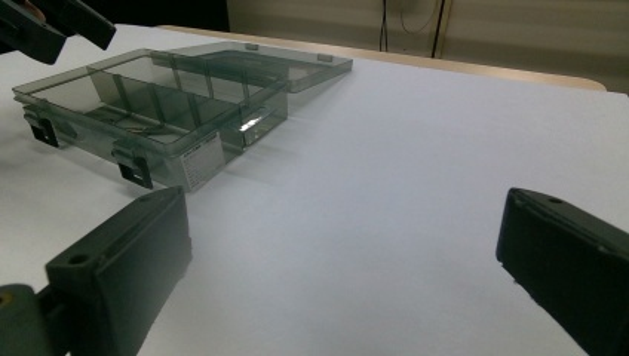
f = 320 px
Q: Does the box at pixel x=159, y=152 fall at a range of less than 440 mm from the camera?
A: Yes
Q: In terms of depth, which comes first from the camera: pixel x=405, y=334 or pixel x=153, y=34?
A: Pixel x=405, y=334
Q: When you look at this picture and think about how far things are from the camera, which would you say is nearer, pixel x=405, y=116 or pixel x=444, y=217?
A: Pixel x=444, y=217
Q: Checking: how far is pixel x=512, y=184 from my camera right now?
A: 216 mm
